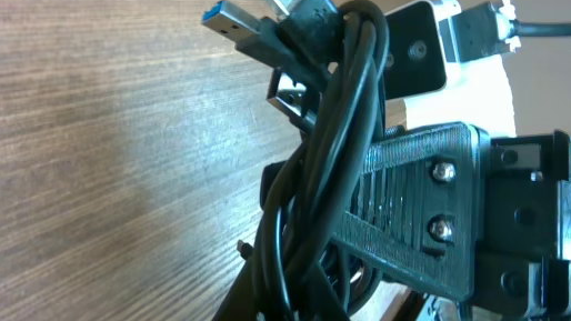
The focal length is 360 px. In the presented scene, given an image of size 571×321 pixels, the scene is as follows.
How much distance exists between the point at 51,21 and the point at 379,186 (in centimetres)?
19.1

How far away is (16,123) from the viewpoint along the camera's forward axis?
176 millimetres

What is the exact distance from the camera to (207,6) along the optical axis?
0.876 ft

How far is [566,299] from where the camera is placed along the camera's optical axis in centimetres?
11.8

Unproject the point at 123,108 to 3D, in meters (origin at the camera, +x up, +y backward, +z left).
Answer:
(0.032, -0.217, 0.098)

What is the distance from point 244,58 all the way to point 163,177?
0.120m

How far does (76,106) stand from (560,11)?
769 millimetres

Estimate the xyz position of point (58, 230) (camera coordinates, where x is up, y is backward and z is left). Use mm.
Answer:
(-37, -189, 120)

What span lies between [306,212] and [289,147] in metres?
0.245

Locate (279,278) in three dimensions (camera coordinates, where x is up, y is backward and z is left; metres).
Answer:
(-0.026, -0.080, 0.001)

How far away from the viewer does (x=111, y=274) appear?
0.682 ft

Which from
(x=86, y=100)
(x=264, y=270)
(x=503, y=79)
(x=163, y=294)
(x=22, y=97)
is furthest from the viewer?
(x=163, y=294)

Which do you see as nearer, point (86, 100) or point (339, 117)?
point (339, 117)

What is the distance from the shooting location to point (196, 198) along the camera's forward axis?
0.827 ft

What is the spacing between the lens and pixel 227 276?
0.269 meters

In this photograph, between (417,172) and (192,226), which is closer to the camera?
(417,172)

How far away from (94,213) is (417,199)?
173mm

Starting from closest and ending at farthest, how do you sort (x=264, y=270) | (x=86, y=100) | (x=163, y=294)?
(x=264, y=270) < (x=86, y=100) < (x=163, y=294)

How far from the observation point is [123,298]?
0.212 metres

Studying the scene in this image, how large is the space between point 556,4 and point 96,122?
76.0 centimetres

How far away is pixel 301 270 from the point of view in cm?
8.2

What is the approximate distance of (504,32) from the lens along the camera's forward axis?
0.501ft

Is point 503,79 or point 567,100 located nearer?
point 503,79
